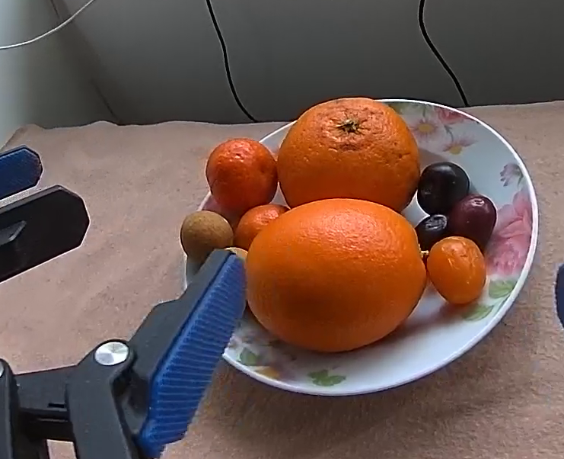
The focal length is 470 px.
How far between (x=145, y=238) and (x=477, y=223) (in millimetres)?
216

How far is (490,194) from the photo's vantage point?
0.21 m

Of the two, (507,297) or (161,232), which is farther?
(161,232)

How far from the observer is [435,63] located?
1.317 feet

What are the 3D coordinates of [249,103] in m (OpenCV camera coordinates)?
(-0.040, -0.142, 0.524)

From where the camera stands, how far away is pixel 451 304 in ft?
0.62

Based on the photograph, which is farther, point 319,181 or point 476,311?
point 319,181

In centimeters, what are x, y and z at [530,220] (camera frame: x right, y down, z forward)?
(10.5, -0.1, 18.1)

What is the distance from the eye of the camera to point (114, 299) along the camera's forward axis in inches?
11.32

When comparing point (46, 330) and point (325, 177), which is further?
point (46, 330)

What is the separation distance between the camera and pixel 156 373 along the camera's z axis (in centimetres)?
8.1

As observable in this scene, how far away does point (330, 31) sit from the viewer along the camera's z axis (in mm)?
415

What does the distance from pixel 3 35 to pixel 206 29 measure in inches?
11.01

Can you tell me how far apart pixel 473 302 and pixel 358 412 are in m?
0.07

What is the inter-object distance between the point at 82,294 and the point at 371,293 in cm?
21.6

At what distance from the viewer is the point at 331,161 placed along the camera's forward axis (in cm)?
21.3

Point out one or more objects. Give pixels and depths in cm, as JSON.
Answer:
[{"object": "flowered plate", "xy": [513, 187], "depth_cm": 19.9}]

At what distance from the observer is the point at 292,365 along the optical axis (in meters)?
0.19
